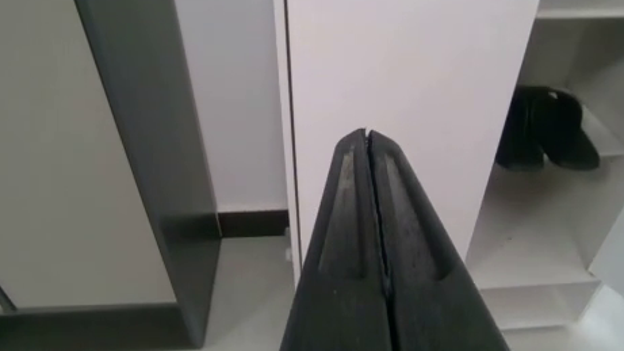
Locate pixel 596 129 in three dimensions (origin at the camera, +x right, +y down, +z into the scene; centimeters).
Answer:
(43.1, -7.0, 66.4)

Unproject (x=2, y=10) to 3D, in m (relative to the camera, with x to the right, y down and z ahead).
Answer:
(-0.272, -0.145, 0.404)

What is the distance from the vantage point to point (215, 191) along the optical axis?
2.942ft

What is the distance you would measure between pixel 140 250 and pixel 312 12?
393 mm

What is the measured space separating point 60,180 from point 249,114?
333 millimetres

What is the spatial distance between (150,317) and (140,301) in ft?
0.24

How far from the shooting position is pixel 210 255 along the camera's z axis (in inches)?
33.83

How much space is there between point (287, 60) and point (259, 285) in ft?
1.81

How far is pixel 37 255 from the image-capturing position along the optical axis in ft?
2.02

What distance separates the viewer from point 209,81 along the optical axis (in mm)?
747

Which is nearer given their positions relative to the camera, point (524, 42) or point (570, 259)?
point (524, 42)

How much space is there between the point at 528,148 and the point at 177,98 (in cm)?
50.5

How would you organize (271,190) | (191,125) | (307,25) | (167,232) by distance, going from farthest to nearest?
(271,190)
(191,125)
(167,232)
(307,25)

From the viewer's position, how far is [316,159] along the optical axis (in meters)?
0.52

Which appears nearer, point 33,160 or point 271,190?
point 33,160

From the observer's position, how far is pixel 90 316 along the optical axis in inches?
29.37

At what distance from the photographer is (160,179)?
596mm

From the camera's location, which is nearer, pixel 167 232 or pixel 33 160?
pixel 33 160

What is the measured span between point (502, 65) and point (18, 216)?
59.0 centimetres

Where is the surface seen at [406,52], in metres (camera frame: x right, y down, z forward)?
(0.093, -0.121, 0.437)

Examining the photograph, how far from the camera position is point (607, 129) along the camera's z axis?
2.170 feet

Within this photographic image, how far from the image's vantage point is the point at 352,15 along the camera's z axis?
41.1 centimetres

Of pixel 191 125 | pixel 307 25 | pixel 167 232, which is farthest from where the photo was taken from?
pixel 191 125
